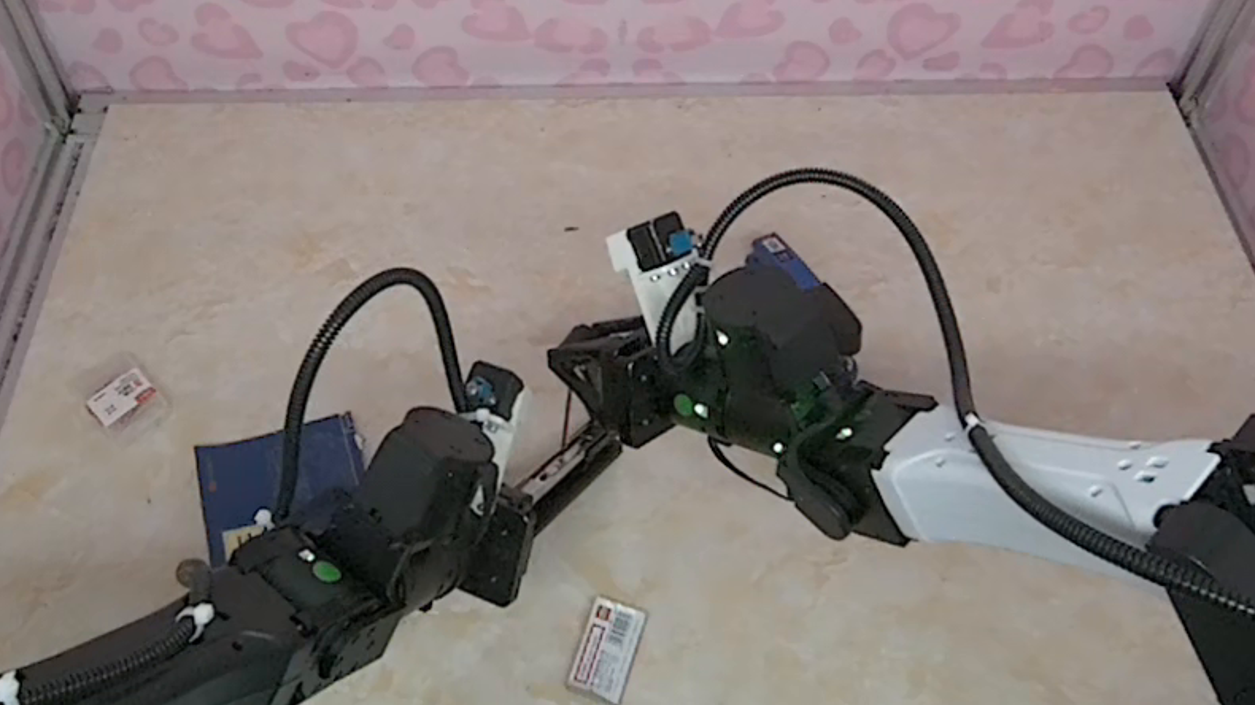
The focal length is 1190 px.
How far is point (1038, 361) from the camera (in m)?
1.040
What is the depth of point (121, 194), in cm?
116.5
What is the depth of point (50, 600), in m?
0.894
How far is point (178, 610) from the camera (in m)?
0.560
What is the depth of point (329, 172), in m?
1.169
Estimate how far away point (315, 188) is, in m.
1.161
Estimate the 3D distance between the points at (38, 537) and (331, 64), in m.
0.534
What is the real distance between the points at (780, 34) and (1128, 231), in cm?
38.2
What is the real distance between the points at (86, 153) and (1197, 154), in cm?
113.3
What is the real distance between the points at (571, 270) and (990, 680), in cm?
47.2
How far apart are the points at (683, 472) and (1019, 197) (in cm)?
45.5
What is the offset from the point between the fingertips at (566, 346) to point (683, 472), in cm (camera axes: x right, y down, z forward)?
9.6, 11.4, 9.7
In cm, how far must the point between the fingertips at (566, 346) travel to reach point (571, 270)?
22.2
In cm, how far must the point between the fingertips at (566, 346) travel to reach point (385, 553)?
25.4
